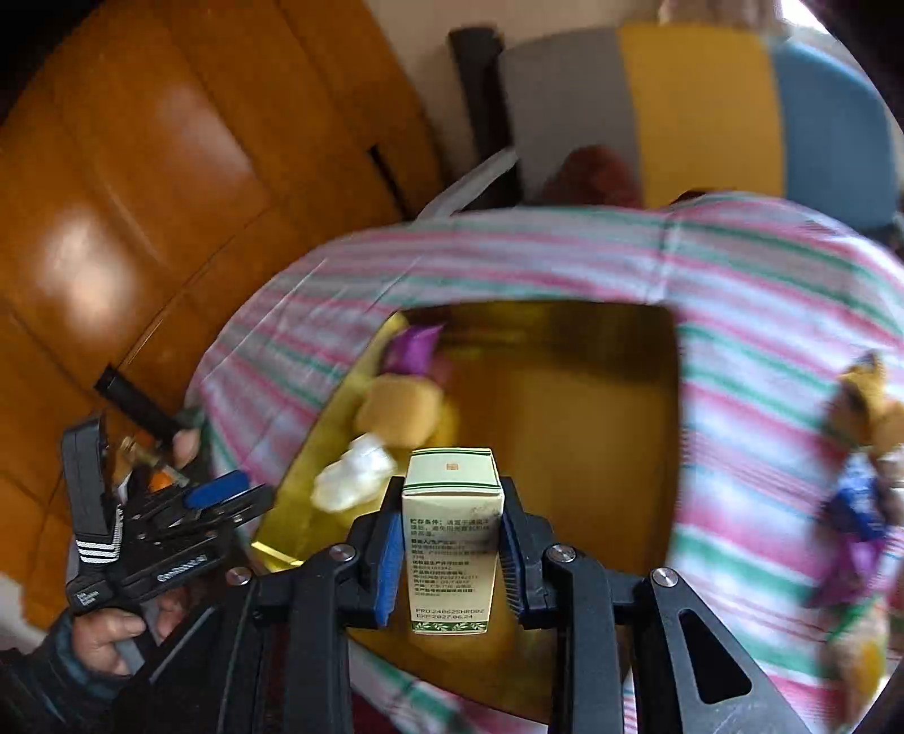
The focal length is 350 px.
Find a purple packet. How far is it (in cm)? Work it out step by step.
Position in the image: (409, 353)
Endpoints: (387, 346), (434, 351)
Size in pixels = sqrt((434 - 387)**2 + (351 - 346)**2) = 47 px
Real size ~ 4.6 cm
Depth = focal length * real size / size in pixels = 350 * 4.6 / 47 = 34.3 cm
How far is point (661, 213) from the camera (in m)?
0.357
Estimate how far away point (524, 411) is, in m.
0.275
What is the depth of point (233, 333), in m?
0.701
